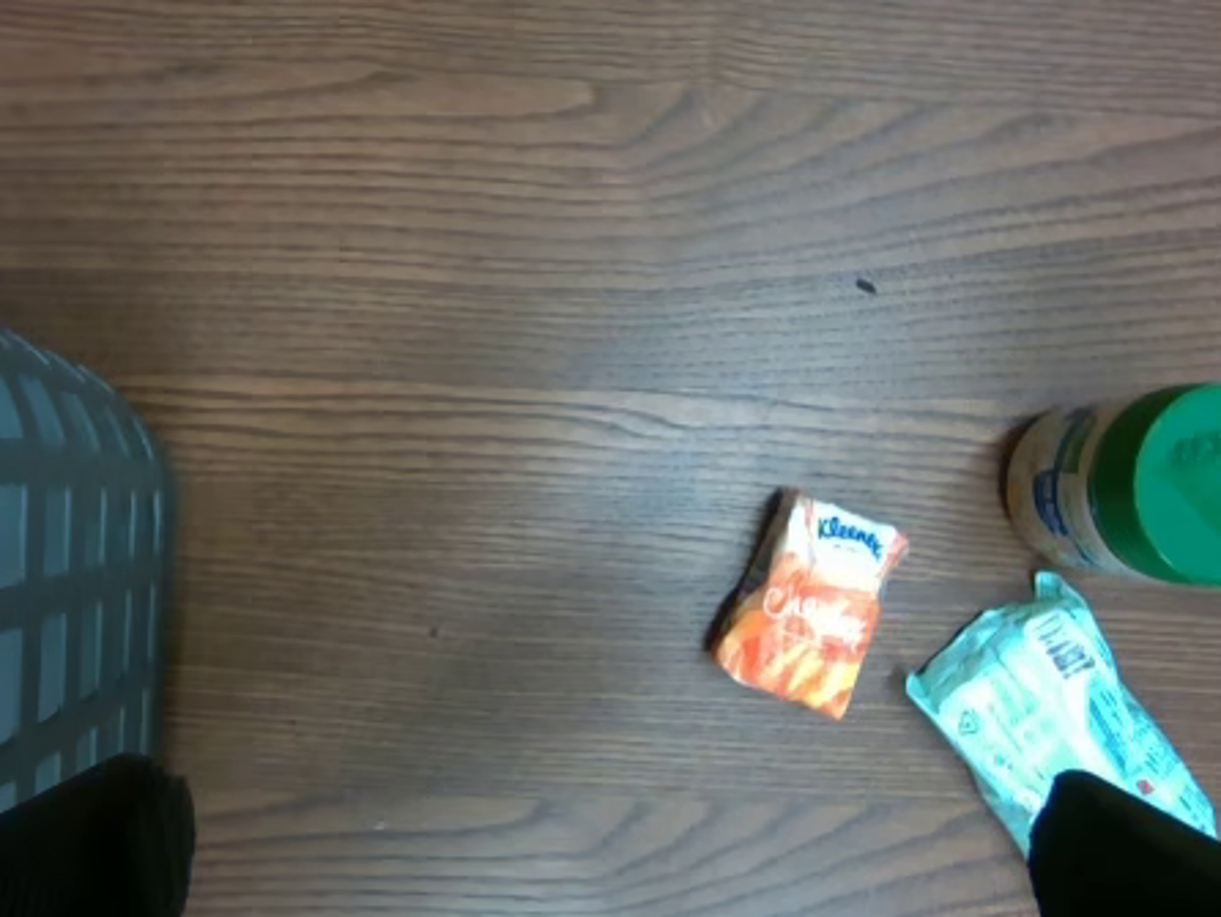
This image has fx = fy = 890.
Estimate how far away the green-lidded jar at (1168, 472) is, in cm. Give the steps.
Actual span ≈ 6.1 cm
Edge pixels: (1168, 390), (1168, 581)
Span in the image = 581 - 390 = 191 px
Depth = focal length * actual span / span in the image = 890 * 6.1 / 191 = 28.4 cm
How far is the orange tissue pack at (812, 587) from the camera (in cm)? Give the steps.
Actual span ≈ 7.3 cm
Edge pixels: (773, 695), (841, 510)
Span in the image = sqrt((841 - 773)^2 + (695 - 510)^2) = 197 px
Depth = focal length * actual span / span in the image = 890 * 7.3 / 197 = 33.0 cm
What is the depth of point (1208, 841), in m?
0.07
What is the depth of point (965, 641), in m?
0.35
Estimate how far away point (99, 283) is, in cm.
34.5
